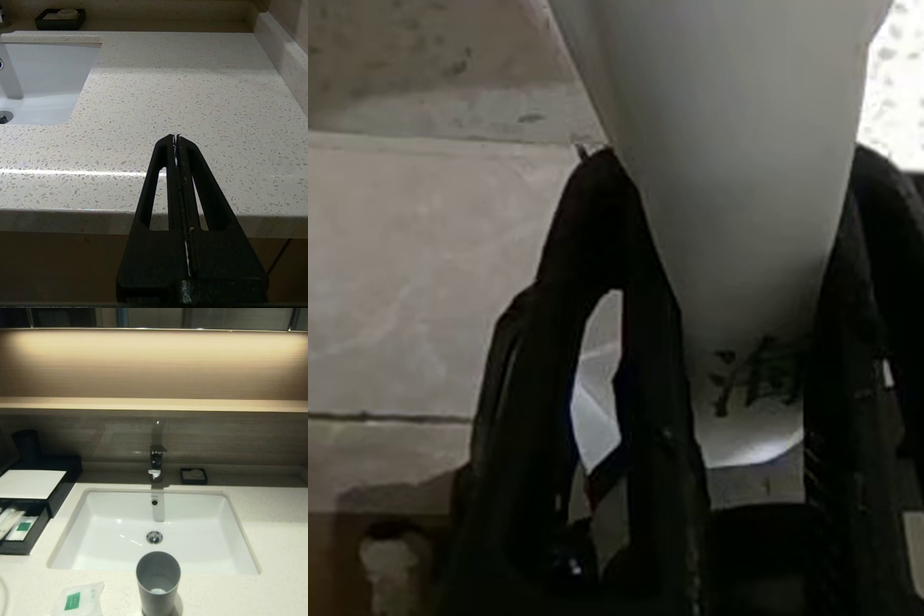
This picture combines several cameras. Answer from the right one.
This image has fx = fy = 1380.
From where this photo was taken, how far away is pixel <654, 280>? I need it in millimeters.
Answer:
115 millimeters
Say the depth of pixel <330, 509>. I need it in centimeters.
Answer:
218.9 centimeters
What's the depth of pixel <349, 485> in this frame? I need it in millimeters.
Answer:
2146 millimeters
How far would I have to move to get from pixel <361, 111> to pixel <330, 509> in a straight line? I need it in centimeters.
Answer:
203.6 centimeters
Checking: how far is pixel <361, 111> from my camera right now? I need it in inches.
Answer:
8.9 inches
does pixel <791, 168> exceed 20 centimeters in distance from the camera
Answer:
no
